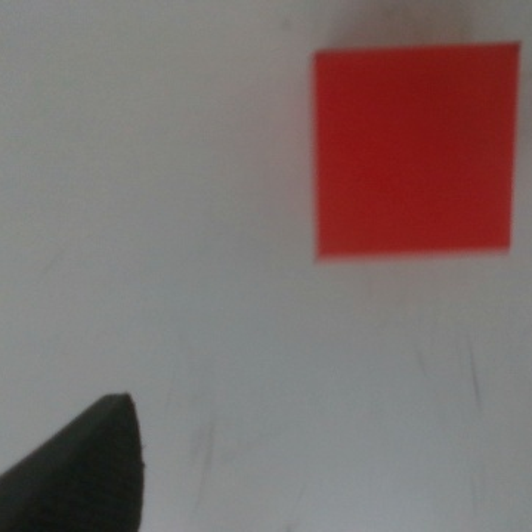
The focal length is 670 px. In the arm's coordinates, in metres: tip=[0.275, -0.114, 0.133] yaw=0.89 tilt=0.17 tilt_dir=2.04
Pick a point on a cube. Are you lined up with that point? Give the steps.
Cube: pixel (417, 148)
Spot straight below the gripper: (319, 291)
Gap right in the picture ≈ 0.024 m
Gap up in the picture ≈ 0.049 m
Picture right, in the arm's axes = (cos(yaw), sin(yaw)) = (cos(0.89), sin(0.89)) = (0.629, 0.777)
Picture up, in the arm's axes = (-sin(yaw), cos(yaw)) = (-0.777, 0.629)
Move = gap right × picture right + gap up × picture up = 0.024 × (0.629, 0.777) + 0.049 × (-0.777, 0.629) = (-0.023, 0.049) m
New position = tip + move = (0.275, -0.114) + (-0.023, 0.049) = (0.252, -0.065) m
Distance to move = √((-0.023)² + 0.049²) = 0.054 m
Lined up (within 0.02 m)? 0.054 ≥ 0.02, so no
